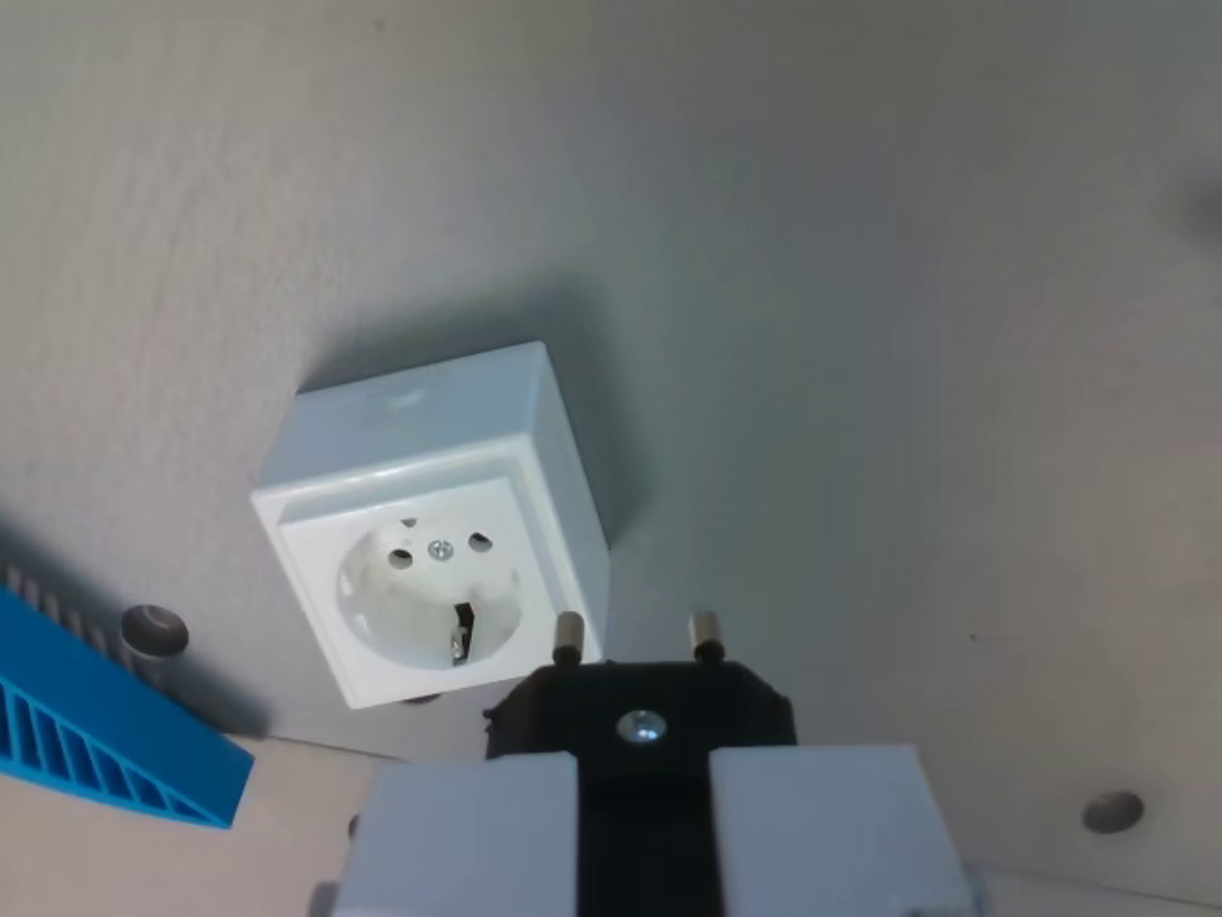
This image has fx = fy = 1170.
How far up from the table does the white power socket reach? About 51 mm
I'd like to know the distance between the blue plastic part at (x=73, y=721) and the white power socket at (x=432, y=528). About 108 mm
